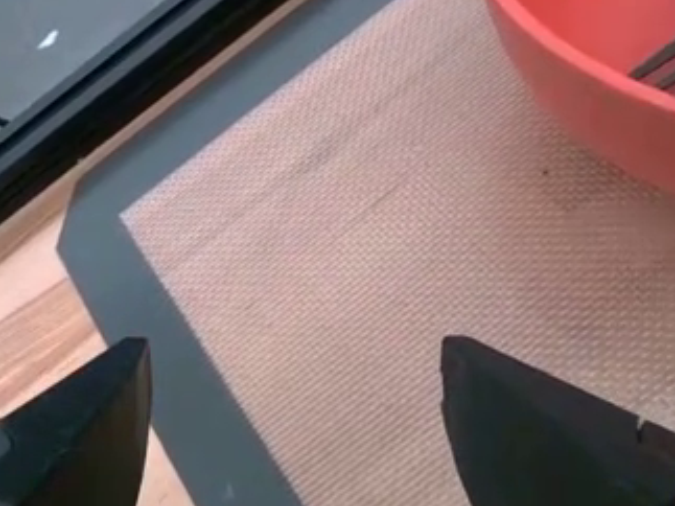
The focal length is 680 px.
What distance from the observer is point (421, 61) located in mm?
230

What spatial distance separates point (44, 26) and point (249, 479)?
1.66m

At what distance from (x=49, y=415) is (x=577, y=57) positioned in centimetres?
11.1

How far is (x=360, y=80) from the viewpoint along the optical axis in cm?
23.2

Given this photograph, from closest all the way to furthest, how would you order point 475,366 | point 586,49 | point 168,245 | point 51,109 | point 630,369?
point 475,366
point 630,369
point 586,49
point 168,245
point 51,109

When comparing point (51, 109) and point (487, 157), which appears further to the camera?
point (51, 109)

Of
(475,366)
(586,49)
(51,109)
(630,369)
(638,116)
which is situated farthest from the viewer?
(51,109)

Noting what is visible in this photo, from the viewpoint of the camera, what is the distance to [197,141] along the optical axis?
0.24 metres

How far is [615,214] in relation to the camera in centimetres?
19.4

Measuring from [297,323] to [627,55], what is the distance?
0.388ft

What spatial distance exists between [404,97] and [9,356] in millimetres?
159

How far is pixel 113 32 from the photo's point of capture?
1488 mm

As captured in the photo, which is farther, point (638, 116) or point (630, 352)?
point (630, 352)

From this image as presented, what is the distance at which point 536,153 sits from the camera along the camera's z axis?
0.678 ft

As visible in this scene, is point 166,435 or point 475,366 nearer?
point 475,366

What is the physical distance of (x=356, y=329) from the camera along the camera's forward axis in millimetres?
196

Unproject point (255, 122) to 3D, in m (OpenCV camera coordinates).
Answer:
(-0.029, -0.046, 0.236)

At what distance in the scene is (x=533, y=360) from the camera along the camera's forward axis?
0.18 meters

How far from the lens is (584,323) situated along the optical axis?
0.18 metres

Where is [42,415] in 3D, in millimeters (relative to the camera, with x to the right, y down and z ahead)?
(-33, 18, 72)

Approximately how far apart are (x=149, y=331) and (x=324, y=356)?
0.192 ft

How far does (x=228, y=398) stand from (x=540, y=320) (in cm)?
8.8

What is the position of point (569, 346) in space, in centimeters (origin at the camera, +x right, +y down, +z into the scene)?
(5.8, 2.4, 18.2)
